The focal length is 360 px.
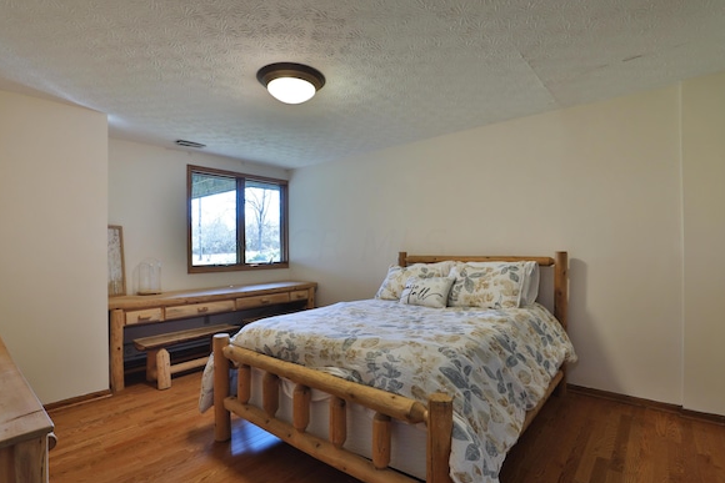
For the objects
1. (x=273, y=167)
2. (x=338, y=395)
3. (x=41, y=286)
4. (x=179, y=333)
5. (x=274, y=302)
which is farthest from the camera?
(x=273, y=167)

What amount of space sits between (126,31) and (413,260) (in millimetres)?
2705

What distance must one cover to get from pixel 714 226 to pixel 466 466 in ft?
7.41

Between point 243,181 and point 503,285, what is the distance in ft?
10.6

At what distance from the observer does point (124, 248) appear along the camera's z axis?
3.45 meters

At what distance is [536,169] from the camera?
2931 mm

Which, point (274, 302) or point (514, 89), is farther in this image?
point (274, 302)

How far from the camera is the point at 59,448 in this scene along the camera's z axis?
6.81ft

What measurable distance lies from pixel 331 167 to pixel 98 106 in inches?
92.3

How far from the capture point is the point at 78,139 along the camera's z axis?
2.71 metres

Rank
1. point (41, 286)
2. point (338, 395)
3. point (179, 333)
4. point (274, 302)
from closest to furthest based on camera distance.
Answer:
point (338, 395), point (41, 286), point (179, 333), point (274, 302)

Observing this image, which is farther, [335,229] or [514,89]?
[335,229]

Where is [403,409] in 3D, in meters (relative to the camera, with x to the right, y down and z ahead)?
(0.15, 0.63, 1.33)

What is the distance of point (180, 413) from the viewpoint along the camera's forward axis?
2.53 meters

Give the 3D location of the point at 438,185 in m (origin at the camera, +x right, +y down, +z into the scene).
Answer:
(0.74, -0.55, 3.50)

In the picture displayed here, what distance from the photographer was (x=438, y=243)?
3476 mm

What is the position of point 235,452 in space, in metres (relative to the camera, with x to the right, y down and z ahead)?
(-0.71, 1.19, 2.02)

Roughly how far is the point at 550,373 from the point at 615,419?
2.10 ft

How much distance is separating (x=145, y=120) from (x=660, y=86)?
3827mm

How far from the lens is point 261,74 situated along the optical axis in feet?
7.03

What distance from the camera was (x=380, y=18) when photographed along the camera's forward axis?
1653 mm

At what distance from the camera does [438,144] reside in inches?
138
